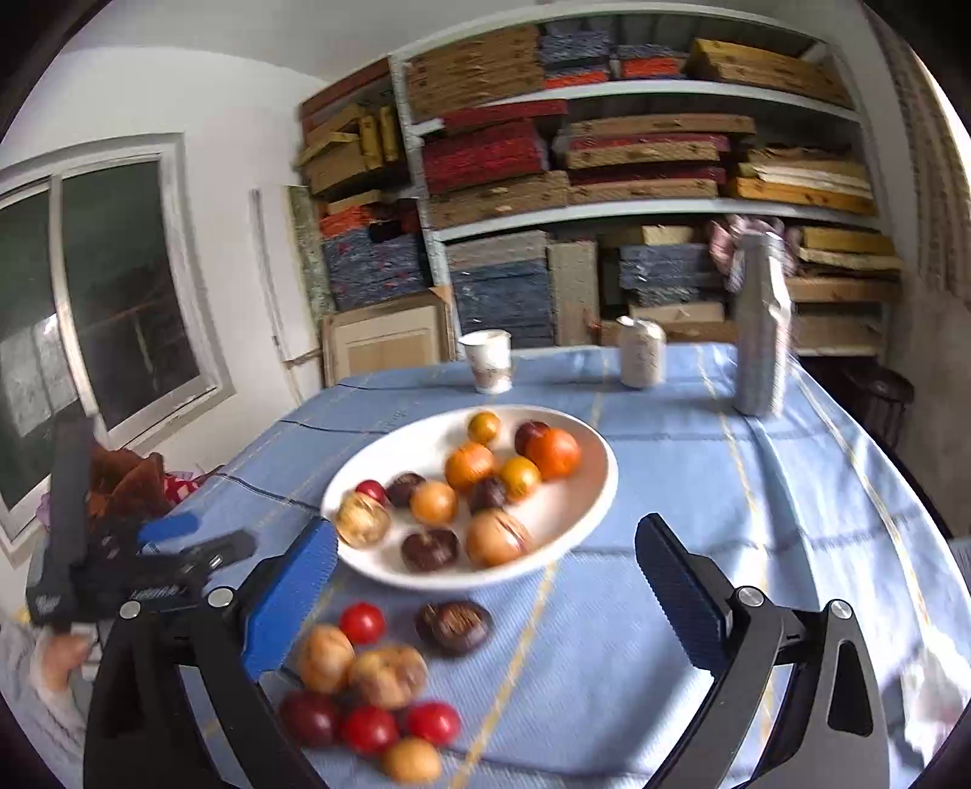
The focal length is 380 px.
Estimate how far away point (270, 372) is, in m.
1.394
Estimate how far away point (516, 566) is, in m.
0.209
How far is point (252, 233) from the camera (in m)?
1.226
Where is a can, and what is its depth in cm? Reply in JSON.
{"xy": [642, 352], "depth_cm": 45.9}
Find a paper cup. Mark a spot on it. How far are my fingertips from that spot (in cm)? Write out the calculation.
Where the fingertips would meet: at (491, 517), depth ≈ 12.9 cm
Paper cup: at (489, 360), depth ≈ 54.8 cm
Ahead = object depth - fingertip depth = 54.8 - 12.9 = 41.9 cm
Right of the fingertips ≈ 0.1 cm
Down from the fingertips ≈ -11.6 cm
Distance = √(ahead² + right² + down²) = √(41.9² + 0.1² + (-11.6)²) = 43.5 cm
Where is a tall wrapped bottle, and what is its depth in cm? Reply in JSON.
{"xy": [762, 328], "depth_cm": 31.9}
